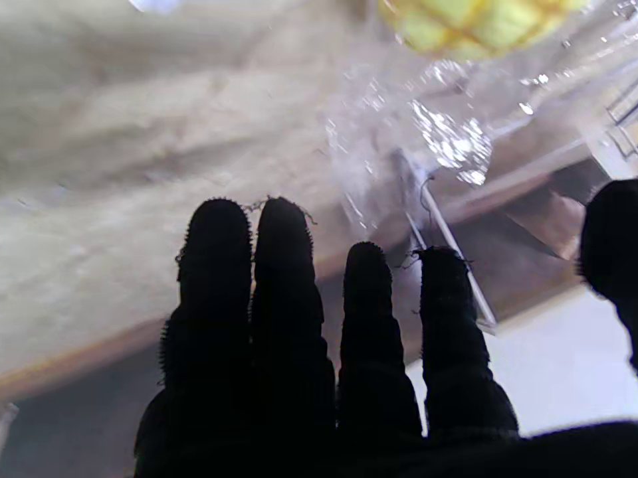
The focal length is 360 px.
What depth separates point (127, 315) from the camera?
46.6cm

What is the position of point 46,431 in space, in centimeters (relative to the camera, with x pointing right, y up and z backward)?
(-32.1, -22.9, -46.3)

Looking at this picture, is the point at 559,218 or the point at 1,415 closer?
the point at 1,415

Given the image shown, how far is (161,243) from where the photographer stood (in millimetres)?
322

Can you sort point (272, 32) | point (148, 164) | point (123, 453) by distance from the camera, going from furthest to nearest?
1. point (123, 453)
2. point (148, 164)
3. point (272, 32)

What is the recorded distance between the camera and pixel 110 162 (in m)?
0.204

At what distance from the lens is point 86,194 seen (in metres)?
0.222

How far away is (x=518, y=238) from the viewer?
724 millimetres

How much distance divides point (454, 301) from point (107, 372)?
518mm

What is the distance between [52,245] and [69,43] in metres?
0.164

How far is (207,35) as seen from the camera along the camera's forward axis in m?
0.154

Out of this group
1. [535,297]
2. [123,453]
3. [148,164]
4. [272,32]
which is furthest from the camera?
[535,297]

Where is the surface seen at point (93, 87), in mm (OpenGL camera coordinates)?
(-91, 62, -158)

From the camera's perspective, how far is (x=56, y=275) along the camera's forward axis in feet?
0.978

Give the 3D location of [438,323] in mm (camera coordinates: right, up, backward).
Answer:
(40, -28, -115)

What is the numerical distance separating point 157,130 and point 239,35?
0.067m

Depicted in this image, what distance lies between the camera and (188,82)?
6.82 inches

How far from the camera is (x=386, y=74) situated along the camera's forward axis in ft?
0.732

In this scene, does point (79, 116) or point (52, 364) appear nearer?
point (79, 116)

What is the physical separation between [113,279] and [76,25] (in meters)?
0.263

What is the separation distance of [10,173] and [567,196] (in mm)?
987

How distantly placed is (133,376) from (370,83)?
469 millimetres

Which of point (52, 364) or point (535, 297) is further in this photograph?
point (535, 297)
